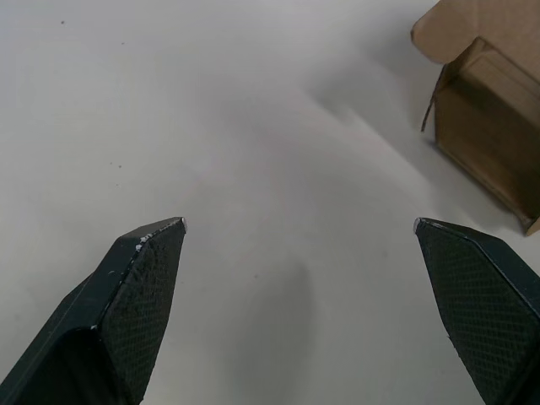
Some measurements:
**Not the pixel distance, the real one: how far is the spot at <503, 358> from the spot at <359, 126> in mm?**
131

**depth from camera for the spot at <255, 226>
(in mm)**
139

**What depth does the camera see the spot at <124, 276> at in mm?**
62

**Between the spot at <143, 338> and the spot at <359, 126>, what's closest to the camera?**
spot at <143, 338>

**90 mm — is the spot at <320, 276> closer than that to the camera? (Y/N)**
N

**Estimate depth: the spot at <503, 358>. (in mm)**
61

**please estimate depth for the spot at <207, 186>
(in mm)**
145

